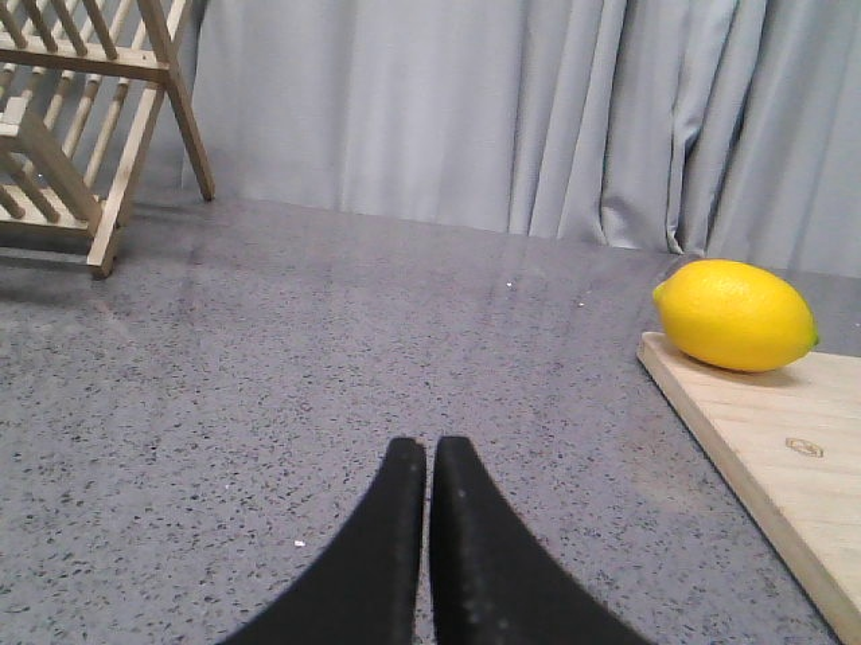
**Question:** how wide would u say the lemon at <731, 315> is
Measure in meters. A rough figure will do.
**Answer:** roughly 0.06 meters

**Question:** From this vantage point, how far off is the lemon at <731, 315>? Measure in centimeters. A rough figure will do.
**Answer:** Close to 38 centimeters.

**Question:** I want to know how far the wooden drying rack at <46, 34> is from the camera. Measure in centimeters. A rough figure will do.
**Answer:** About 50 centimeters from the camera.

